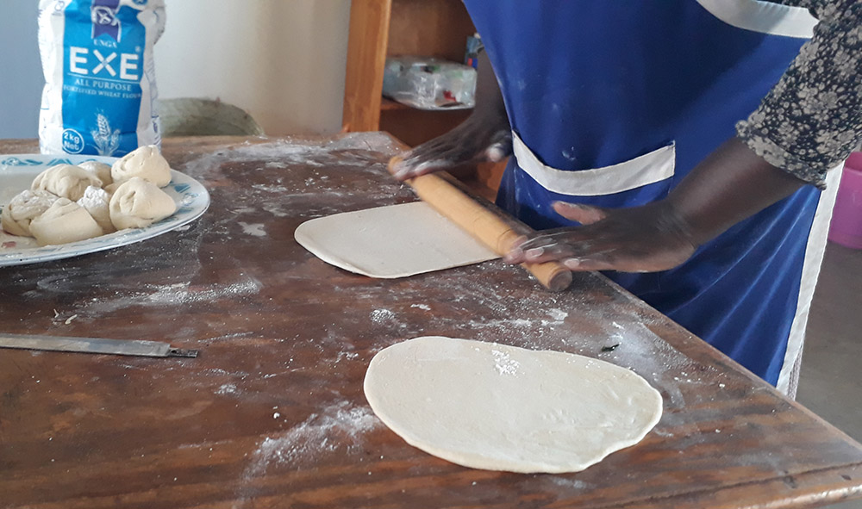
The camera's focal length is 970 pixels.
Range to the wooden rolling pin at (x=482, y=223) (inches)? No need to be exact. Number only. 40
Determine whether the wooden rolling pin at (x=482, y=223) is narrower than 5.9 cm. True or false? true
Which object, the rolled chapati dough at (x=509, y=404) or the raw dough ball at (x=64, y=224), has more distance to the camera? raw dough ball
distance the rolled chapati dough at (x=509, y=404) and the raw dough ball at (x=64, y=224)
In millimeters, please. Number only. 446
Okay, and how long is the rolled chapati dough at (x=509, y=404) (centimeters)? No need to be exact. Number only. 23
